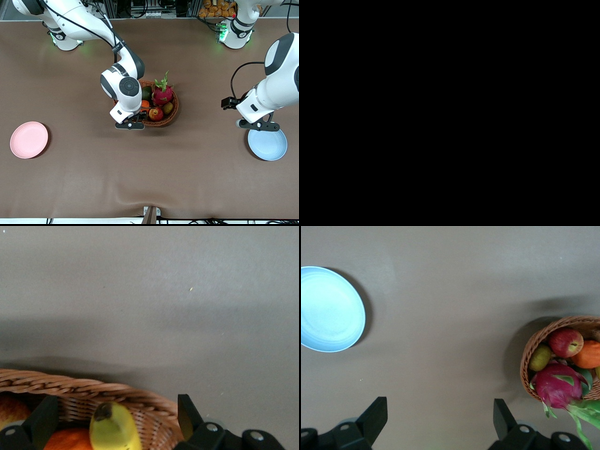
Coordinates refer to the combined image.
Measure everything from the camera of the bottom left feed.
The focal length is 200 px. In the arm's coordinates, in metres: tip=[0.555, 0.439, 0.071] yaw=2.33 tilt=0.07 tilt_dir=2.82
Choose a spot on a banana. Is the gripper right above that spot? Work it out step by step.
Banana: at (115, 429)
Spot straight below the gripper: (117, 398)
Offset right in the picture: about -0.003 m
Offset up in the picture: about -0.011 m
Picture right, in the arm's axes = (cos(yaw), sin(yaw)) = (cos(2.33), sin(2.33)) = (-0.688, 0.725)
Picture up, in the arm's axes = (-sin(yaw), cos(yaw)) = (-0.725, -0.688)
Move = offset right * picture right + offset up * picture up = -0.003 * (-0.688, 0.725) + (-0.011) * (-0.725, -0.688) = (0.010, 0.005) m
New position = tip + move = (0.555, 0.439) + (0.010, 0.005) = (0.565, 0.444) m
Distance to move = sqrt(0.010^2 + 0.005^2) = 0.011 m
Lined up (within 0.02 m)? 0.011 < 0.02, so yes
